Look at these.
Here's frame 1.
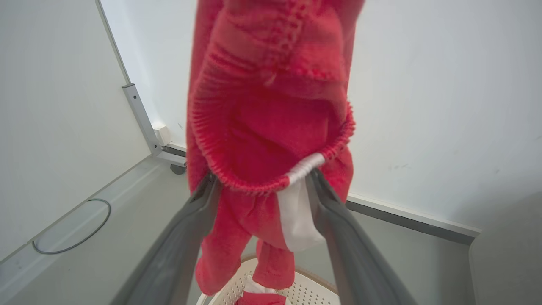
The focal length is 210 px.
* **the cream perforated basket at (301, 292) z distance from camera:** 16.5 inches.
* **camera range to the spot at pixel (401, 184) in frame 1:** 21.6 inches.
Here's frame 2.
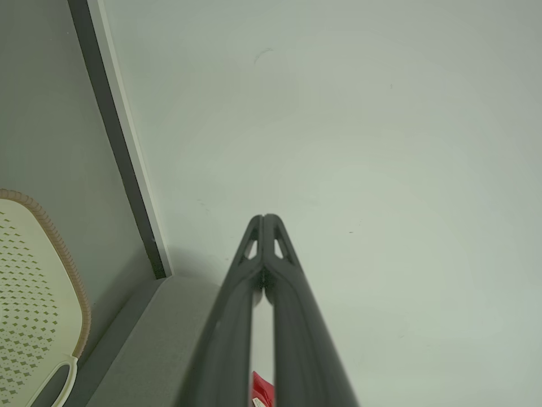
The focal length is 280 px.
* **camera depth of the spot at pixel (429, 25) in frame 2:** 11.8 inches.
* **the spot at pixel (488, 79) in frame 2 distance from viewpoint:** 12.3 inches.
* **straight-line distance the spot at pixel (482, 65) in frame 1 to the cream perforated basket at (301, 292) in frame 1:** 21.6 inches.
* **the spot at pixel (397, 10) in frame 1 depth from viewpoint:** 14.8 inches.
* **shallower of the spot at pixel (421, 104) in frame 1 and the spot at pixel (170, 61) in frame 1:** The spot at pixel (421, 104) in frame 1.
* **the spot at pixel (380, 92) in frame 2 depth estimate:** 12.8 inches.
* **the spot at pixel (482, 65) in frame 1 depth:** 14.1 inches.
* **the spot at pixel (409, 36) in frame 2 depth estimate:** 11.8 inches.
